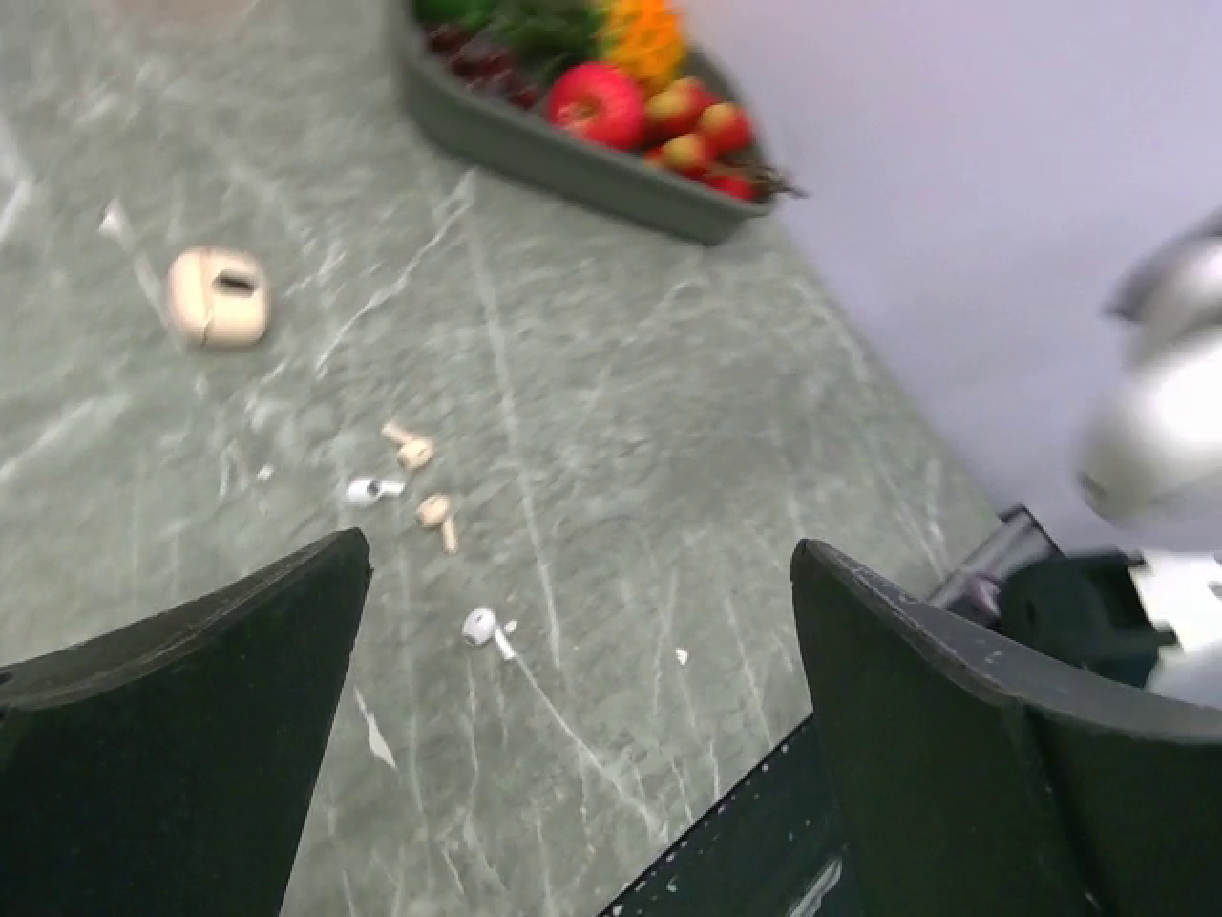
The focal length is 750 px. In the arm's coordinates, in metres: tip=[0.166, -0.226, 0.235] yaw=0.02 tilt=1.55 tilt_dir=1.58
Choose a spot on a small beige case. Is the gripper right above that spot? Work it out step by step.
Small beige case: at (218, 287)
Spot straight below the gripper: (314, 792)
Offset right in the image ≈ -0.109 m
Offset up in the image ≈ 0.217 m
Image right, in the arm's axes = (cos(yaw), sin(yaw)) = (cos(0.02), sin(0.02)) = (1.000, 0.020)
Image up, in the arm's axes = (-sin(yaw), cos(yaw)) = (-0.020, 1.000)
Move = offset right * image right + offset up * image up = -0.109 * (1.000, 0.020) + 0.217 * (-0.020, 1.000) = (-0.113, 0.215) m
Target = tip + move = (0.166, -0.226) + (-0.113, 0.215) = (0.053, -0.011) m
Distance to move = sqrt((-0.113)^2 + 0.215^2) = 0.243 m
Lined up (within 0.02 m)? 0.243 >= 0.02, so no
